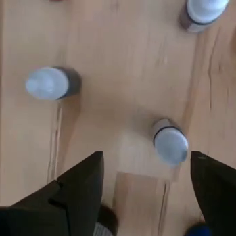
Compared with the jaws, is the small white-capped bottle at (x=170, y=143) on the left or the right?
Looks like right.
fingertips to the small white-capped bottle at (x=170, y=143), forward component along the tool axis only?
The small white-capped bottle at (x=170, y=143) is 0.8 cm ahead.
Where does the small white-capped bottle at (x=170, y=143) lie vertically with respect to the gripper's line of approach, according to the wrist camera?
You need 0.5 cm up.
